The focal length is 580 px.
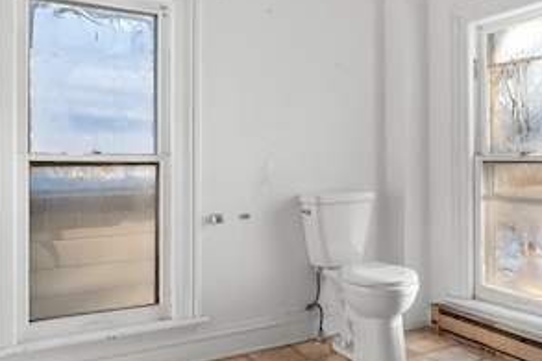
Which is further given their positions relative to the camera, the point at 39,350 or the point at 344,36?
the point at 344,36

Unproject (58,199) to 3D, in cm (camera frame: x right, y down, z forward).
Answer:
(-93, 7, 278)

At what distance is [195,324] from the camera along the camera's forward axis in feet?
9.81

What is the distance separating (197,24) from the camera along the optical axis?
2.91 metres

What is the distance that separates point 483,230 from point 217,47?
1.75m

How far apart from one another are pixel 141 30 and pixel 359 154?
137cm

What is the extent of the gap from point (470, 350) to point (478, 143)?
43.9 inches

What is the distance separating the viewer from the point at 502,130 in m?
2.96

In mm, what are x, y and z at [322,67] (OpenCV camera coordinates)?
(303, -646, 3243)

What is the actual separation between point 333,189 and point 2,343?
5.62 ft

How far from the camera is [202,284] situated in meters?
3.00

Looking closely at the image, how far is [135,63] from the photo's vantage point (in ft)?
9.43

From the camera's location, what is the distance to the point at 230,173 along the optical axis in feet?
10.00

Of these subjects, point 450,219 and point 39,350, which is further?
point 450,219

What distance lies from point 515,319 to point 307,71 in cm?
172

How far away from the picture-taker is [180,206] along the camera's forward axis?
116 inches

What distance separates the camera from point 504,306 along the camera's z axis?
2937 mm

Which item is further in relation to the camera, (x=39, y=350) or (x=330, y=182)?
(x=330, y=182)

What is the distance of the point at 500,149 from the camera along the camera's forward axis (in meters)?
2.97

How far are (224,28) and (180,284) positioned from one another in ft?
4.24

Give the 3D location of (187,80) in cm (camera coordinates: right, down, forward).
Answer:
(-39, -50, 291)
